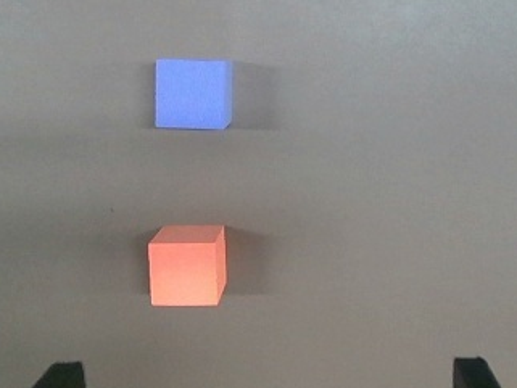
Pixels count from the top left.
Prompt: Is the orange block seen at (x=187, y=253) down or up from the blue block seen at (x=195, y=89), going by the image?
Response: down

Prompt: To widen the gripper's gap from the blue block seen at (x=195, y=89), is a move to the left or to the right needed?
Response: right

Prompt: Looking at this photo, which direction (right or left) should the gripper shift to line up with the orange block seen at (x=187, y=253)?
Response: left

